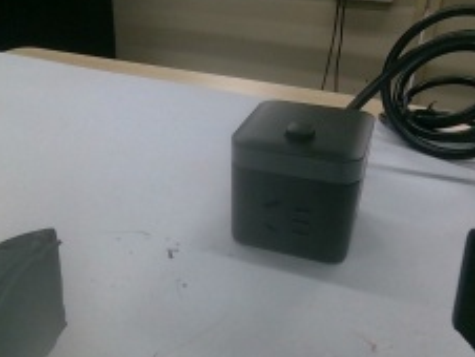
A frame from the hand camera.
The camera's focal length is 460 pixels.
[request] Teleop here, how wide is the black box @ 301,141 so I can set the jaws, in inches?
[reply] My estimate is 2.2 in.
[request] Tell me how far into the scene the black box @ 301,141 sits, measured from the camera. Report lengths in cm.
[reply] Its depth is about 20.0 cm.
